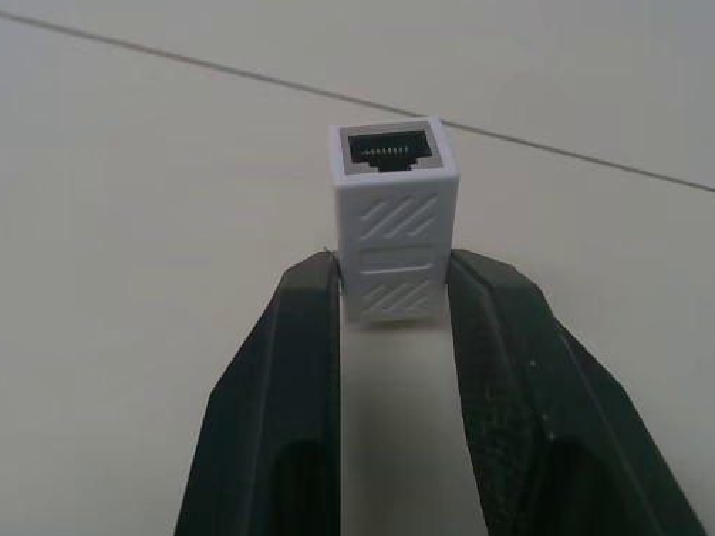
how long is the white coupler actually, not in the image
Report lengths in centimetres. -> 3.7
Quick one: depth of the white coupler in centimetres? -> 9.2
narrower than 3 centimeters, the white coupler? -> Yes.
